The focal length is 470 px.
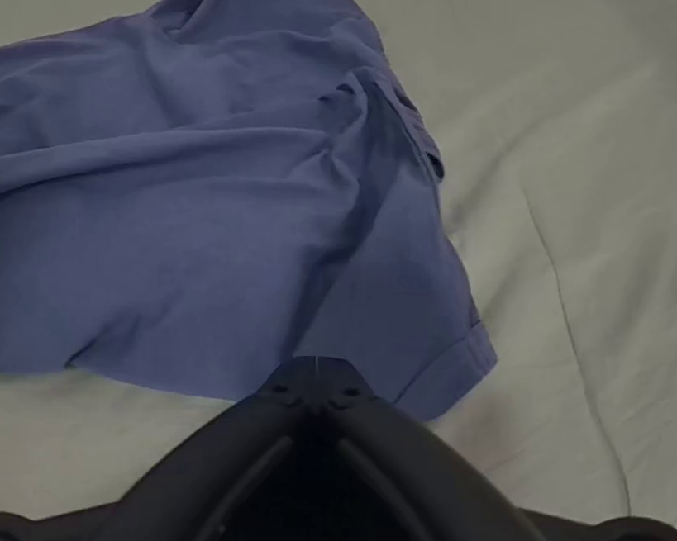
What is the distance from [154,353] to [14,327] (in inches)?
3.16

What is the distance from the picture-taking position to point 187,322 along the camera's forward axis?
0.663 feet

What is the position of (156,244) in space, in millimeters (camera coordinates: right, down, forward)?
(-88, -10, 219)

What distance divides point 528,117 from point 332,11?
0.557 feet

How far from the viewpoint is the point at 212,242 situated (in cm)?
21.7

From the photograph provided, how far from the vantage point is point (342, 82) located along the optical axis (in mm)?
271

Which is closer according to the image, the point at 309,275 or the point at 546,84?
the point at 309,275

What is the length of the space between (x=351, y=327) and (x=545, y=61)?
259 mm

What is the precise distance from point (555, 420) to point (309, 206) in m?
0.147

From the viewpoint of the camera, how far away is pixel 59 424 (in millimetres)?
186

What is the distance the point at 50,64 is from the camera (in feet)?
1.028

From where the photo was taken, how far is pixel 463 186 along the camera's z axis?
0.822 feet

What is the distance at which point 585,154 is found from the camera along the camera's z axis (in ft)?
0.847

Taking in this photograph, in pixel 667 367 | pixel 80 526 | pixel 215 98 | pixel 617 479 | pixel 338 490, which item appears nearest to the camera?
pixel 80 526

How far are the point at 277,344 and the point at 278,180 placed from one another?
84mm

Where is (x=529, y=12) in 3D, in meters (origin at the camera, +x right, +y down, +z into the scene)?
(0.170, -0.215, 0.342)

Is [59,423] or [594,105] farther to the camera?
[594,105]

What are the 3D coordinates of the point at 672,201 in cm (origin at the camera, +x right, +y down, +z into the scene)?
(20.1, -3.0, 23.6)

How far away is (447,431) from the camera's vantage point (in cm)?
18.4

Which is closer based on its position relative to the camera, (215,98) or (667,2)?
(215,98)

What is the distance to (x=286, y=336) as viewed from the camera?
195 mm

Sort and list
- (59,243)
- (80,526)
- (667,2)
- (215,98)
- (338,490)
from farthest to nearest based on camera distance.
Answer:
1. (667,2)
2. (215,98)
3. (59,243)
4. (338,490)
5. (80,526)

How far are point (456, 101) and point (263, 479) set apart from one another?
10.65 inches
